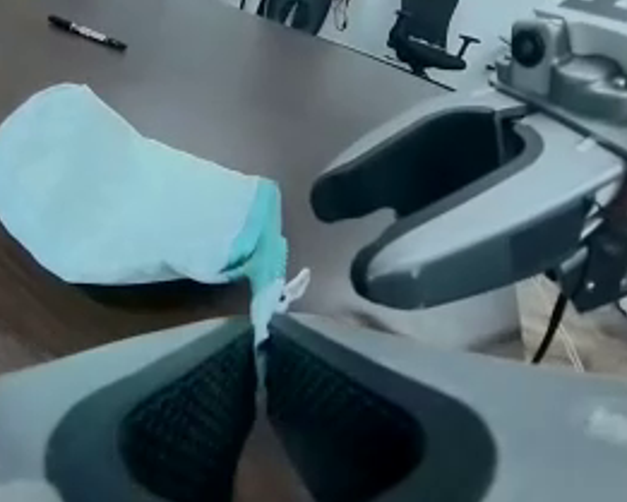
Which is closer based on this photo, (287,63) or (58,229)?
(58,229)

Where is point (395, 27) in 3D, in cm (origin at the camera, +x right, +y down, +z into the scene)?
(62.6, -149.8, 219.6)

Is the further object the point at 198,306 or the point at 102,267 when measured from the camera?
the point at 198,306

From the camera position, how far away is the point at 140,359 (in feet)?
0.260

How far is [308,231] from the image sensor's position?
0.270 m

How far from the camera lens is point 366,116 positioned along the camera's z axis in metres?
0.439

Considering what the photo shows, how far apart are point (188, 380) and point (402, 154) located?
0.134 m

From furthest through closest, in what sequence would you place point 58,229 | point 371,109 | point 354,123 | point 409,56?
point 409,56, point 371,109, point 354,123, point 58,229

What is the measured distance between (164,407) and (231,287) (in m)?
0.146

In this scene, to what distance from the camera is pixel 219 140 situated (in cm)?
30.4

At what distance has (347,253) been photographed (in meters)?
0.270

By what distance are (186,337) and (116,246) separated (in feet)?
0.371

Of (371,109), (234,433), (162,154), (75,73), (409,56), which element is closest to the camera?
(234,433)

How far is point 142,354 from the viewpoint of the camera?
0.081m

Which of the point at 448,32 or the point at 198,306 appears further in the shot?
the point at 448,32

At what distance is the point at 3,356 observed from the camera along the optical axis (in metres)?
0.140

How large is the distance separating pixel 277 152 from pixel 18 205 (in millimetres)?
220

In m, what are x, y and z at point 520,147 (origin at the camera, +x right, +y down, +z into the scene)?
(0.087, -0.038, 0.141)

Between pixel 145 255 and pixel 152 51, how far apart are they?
1.095 ft

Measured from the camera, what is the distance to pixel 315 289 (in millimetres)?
240

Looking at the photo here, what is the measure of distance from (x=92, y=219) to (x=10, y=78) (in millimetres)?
236

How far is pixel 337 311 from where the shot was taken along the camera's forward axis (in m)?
0.234

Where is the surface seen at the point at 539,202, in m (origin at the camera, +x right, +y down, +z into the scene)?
(0.072, -0.012, 0.110)
